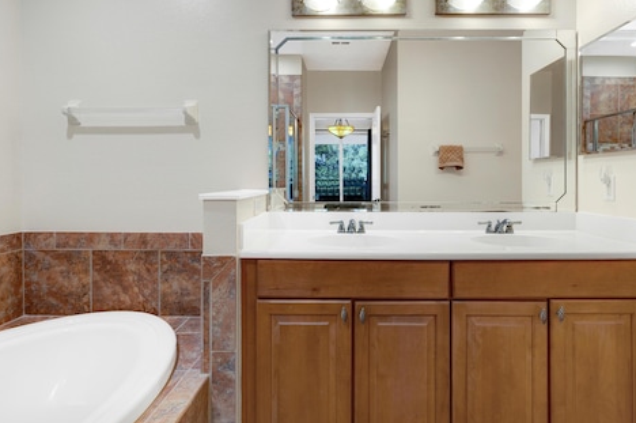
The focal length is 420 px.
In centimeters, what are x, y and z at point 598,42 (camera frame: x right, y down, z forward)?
(133, -80, 193)

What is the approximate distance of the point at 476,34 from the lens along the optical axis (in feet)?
7.03

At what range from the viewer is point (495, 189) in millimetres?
2185

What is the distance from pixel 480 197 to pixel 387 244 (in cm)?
63

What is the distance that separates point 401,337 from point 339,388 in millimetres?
307

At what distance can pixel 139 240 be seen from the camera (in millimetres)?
2186

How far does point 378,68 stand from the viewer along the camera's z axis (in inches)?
86.0

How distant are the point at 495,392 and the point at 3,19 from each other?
277 centimetres

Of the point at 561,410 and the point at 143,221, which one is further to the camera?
the point at 143,221

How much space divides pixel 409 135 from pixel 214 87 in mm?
1052

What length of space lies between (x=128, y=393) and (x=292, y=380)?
612 millimetres

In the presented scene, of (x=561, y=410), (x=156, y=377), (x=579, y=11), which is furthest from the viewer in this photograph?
(x=579, y=11)

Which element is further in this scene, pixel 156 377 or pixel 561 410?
pixel 561 410

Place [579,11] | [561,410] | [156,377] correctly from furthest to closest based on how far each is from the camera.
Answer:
1. [579,11]
2. [561,410]
3. [156,377]

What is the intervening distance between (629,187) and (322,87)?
58.9 inches

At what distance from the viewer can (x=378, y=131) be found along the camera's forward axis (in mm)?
2226

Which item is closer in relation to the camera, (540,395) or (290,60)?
(540,395)

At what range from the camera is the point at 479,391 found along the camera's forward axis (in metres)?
1.61

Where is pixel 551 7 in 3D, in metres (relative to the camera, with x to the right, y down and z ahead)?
(1.22, -1.06, 2.14)

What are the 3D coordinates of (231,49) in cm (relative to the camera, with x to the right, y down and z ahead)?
(-45, -84, 217)

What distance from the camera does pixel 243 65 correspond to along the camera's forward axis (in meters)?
2.18

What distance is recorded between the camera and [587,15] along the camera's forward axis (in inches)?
80.7

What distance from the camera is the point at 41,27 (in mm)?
2176
